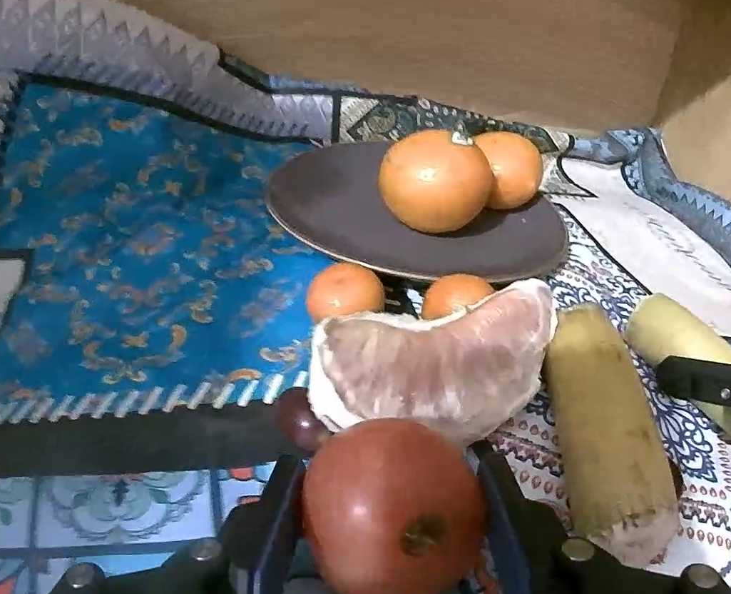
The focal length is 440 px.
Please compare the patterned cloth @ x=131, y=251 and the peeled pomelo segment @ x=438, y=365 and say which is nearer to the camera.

peeled pomelo segment

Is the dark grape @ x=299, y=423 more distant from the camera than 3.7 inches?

yes

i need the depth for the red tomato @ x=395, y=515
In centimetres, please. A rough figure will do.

8

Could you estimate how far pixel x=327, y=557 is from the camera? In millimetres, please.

82

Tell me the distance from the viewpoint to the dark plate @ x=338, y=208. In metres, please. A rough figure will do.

0.28

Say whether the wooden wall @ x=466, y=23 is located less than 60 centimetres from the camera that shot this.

yes

